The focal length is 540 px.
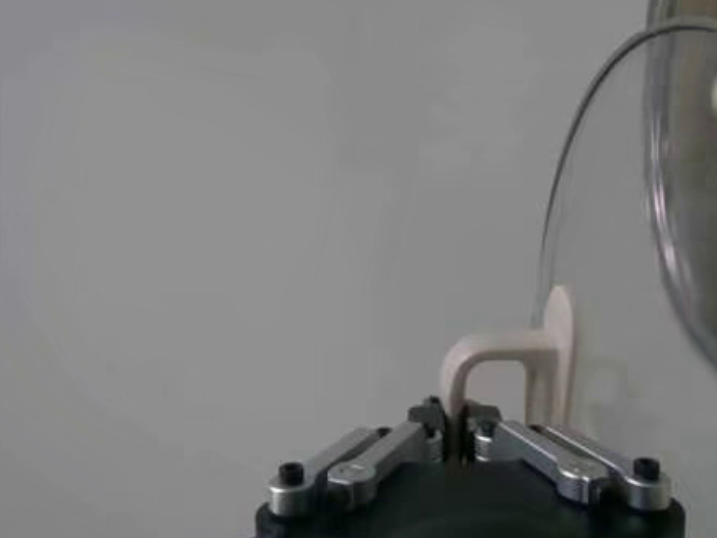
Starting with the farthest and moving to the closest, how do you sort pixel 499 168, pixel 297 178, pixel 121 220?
pixel 121 220 → pixel 297 178 → pixel 499 168

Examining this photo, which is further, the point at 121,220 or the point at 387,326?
the point at 121,220

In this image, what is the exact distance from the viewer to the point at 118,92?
2.048ft

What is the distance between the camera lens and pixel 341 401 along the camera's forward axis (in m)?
0.623

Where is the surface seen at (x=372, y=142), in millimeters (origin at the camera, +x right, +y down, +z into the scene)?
(16, -134, 576)

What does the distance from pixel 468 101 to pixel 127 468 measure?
23.26 inches

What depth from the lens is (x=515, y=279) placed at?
561 mm

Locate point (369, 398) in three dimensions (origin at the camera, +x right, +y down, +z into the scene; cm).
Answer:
(1.4, 14.9, 61.5)

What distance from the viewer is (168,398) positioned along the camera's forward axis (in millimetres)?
661

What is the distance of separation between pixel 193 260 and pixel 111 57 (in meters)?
0.233

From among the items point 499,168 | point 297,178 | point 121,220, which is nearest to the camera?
point 499,168

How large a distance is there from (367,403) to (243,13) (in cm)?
44.3

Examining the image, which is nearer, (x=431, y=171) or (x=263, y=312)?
(x=431, y=171)

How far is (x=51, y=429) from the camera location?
69.9 cm

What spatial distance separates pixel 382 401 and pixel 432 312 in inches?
4.77

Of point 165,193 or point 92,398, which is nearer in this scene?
point 165,193

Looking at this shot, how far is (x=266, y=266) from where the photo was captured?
61.9cm

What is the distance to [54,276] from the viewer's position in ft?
2.190

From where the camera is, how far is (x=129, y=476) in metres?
0.686

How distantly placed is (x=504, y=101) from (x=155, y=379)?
50.7 cm

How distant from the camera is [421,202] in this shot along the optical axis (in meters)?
0.573

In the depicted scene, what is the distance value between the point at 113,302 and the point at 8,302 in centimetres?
12.9

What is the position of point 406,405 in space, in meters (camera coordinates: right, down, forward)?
(0.056, 0.156, 0.608)
